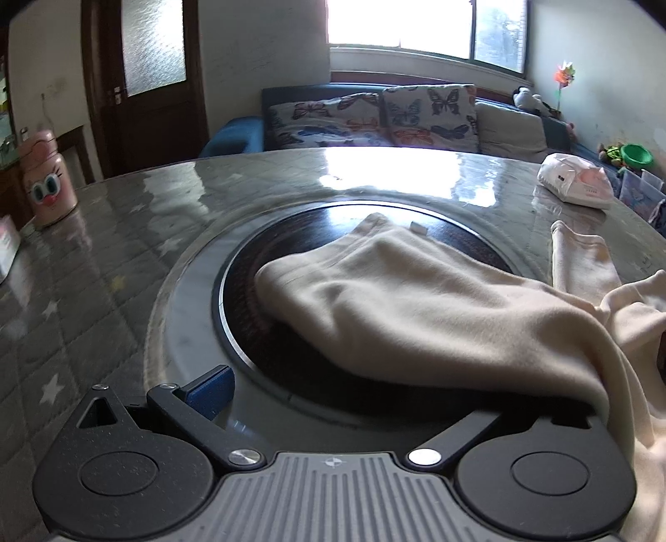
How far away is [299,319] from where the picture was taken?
156mm

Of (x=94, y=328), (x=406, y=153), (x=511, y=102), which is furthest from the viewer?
(x=511, y=102)

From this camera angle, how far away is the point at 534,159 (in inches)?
63.08

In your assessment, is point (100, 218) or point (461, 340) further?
point (100, 218)

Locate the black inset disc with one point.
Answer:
[266, 258]

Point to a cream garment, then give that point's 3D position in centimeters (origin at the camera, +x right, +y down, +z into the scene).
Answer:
[437, 309], at (5.0, 0.7, 14.5)

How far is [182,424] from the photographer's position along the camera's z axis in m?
0.071

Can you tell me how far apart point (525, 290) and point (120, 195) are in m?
0.504

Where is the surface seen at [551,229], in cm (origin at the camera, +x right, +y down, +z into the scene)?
(23.3, -6.9, 27.1)

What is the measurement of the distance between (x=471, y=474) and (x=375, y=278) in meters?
0.137

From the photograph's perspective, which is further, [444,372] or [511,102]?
[511,102]

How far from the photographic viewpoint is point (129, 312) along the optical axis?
0.187 metres

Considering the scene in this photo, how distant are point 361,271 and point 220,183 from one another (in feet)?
0.887

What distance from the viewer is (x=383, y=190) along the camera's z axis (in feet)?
1.107

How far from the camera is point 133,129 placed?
1.618 metres

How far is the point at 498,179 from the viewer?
1.299ft

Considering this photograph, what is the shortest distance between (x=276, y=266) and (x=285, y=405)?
8.0 centimetres

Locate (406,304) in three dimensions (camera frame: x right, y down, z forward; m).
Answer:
(0.036, 0.005, 0.155)

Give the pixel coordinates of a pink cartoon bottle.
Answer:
[48,183]

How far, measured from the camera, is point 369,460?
6.0cm
